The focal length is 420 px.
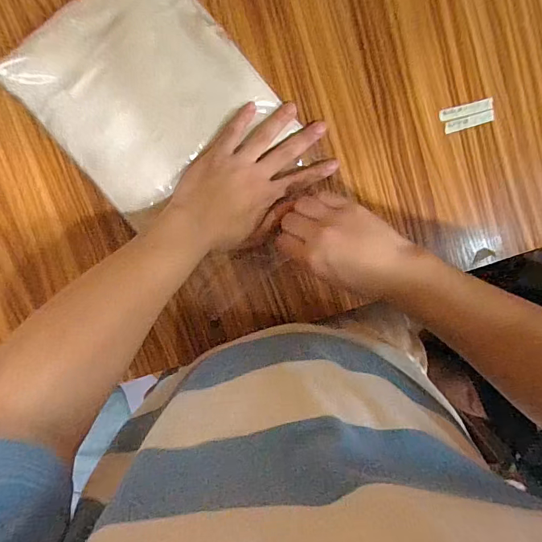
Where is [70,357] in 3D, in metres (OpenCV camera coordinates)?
(-0.138, 0.059, 0.287)

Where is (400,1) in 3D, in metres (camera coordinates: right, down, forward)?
(0.142, -0.294, 0.455)

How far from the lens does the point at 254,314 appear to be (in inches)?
19.40

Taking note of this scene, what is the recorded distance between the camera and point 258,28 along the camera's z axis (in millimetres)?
452

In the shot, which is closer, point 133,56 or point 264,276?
point 133,56

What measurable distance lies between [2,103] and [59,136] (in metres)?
0.072

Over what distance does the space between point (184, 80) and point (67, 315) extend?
27.0 centimetres

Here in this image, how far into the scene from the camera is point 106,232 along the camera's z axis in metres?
0.470

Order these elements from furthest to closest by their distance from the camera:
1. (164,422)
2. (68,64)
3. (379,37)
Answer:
(379,37)
(68,64)
(164,422)

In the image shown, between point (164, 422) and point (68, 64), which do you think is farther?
point (68, 64)

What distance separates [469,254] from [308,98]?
0.267 meters

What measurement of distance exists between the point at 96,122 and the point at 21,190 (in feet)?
0.385

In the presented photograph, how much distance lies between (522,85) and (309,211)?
12.05 inches

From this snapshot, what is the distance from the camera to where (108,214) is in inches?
18.35

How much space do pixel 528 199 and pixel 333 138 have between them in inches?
9.74

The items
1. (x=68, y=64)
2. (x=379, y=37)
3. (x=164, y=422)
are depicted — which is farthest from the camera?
(x=379, y=37)

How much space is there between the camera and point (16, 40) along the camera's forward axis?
0.433 m

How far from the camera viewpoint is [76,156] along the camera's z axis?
43.9 centimetres

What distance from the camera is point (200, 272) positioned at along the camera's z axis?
482 millimetres

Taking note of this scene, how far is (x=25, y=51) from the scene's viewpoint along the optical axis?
418 mm

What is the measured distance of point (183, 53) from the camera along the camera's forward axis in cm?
42.5

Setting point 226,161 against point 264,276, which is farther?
point 264,276

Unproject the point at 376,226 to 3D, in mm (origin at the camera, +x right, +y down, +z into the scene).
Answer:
(100, -43, 398)
